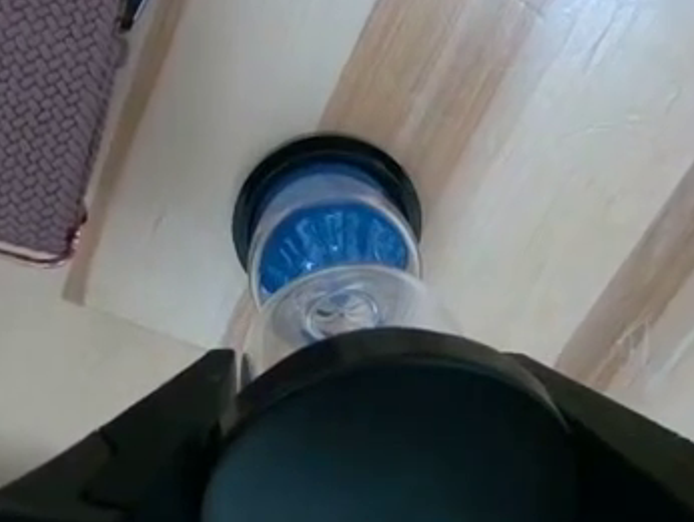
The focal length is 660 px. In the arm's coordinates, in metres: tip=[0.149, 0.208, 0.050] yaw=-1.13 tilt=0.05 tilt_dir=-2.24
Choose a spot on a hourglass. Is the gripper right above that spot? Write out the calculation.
Hourglass: pixel (335, 286)
Spot straight below the gripper: (368, 379)
Offset right in the picture ≈ -0.006 m
Offset up in the picture ≈ 0.016 m
Picture right, in the arm's axes = (cos(yaw), sin(yaw)) = (cos(-1.13), sin(-1.13)) = (0.427, -0.904)
Picture up, in the arm's axes = (-sin(yaw), cos(yaw)) = (0.904, 0.427)
Move = offset right × picture right + offset up × picture up = -0.006 × (0.427, -0.904) + 0.016 × (0.904, 0.427) = (0.012, 0.012) m
Goal = tip + move = (0.149, 0.208) + (0.012, 0.012) = (0.161, 0.220) m
Distance to move = √(0.012² + 0.012²) = 0.017 m
Lined up (within 0.02 m)? 0.017 < 0.02, so yes
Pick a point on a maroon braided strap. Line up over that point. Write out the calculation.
Maroon braided strap: pixel (45, 75)
Spot straight below the gripper: (368, 379)
Offset right in the picture ≈ -0.061 m
Offset up in the picture ≈ 0.044 m
Picture right, in the arm's axes = (cos(yaw), sin(yaw)) = (cos(-1.13), sin(-1.13)) = (0.427, -0.904)
Picture up, in the arm's axes = (-sin(yaw), cos(yaw)) = (0.904, 0.427)
Move = offset right × picture right + offset up × picture up = -0.061 × (0.427, -0.904) + 0.044 × (0.904, 0.427) = (0.014, 0.074) m
Goal = tip + move = (0.149, 0.208) + (0.014, 0.074) = (0.163, 0.282) m
Distance to move = √(0.014² + 0.074²) = 0.075 m
Already lined up (within 0.02 m)? 0.075 ≥ 0.02, so no
